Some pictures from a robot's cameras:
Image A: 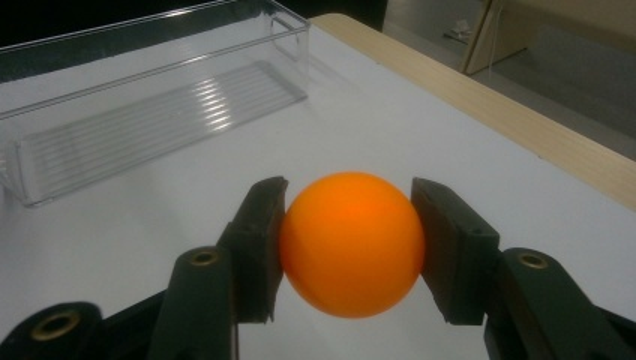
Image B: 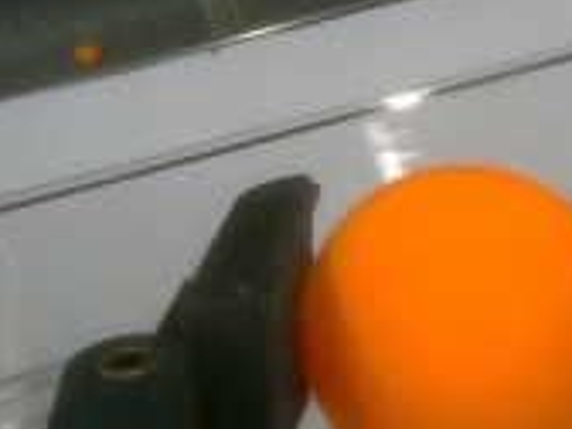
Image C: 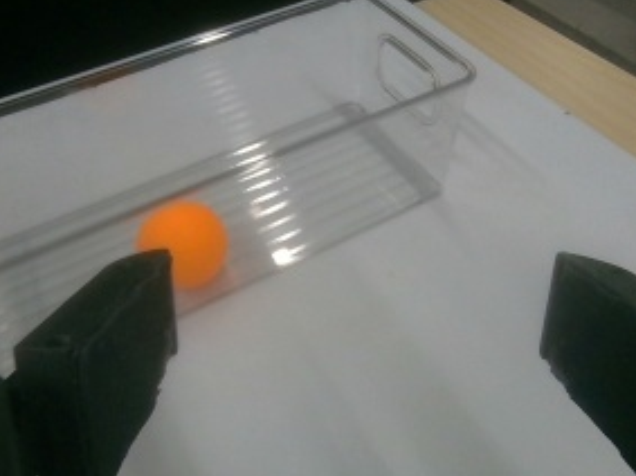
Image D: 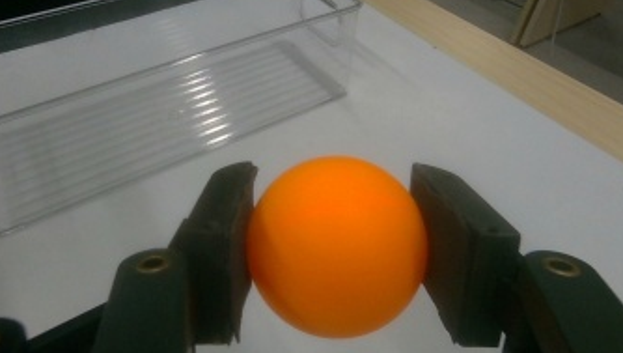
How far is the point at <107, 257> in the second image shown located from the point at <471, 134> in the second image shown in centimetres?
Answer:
About 12.9 centimeters.
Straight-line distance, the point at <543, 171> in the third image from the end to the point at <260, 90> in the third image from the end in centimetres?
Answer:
About 11.0 centimeters.
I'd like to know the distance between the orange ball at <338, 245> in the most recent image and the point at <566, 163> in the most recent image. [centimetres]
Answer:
About 26.7 centimeters.
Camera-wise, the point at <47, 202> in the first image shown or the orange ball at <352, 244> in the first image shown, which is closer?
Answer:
The orange ball at <352, 244> in the first image shown.
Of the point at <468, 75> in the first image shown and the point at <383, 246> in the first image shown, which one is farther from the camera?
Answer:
The point at <468, 75> in the first image shown.
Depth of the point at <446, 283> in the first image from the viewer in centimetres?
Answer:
About 7.4 centimeters.
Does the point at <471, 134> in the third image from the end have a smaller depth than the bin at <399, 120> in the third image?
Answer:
No.
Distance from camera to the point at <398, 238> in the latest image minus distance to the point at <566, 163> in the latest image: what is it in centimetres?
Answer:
About -20.3 centimeters.
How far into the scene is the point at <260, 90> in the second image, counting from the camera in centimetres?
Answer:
About 28.4 centimeters.
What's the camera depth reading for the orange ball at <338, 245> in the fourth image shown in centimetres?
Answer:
About 6.8 centimeters.
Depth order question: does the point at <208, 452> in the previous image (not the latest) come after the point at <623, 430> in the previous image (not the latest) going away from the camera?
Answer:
Yes.
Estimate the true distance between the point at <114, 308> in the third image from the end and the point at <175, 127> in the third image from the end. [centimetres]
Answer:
About 7.6 centimeters.
